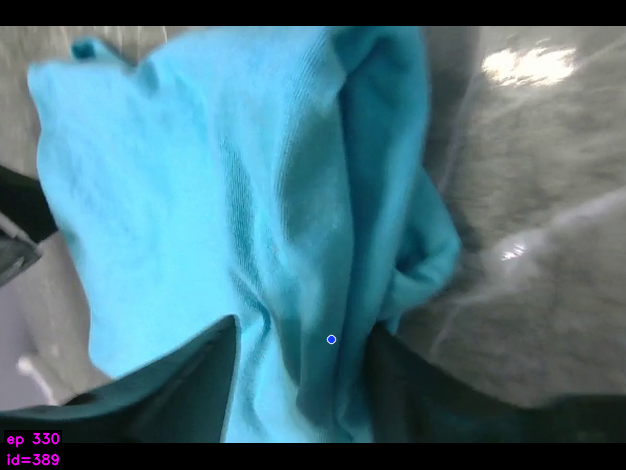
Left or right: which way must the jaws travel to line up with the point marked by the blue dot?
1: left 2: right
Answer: 2
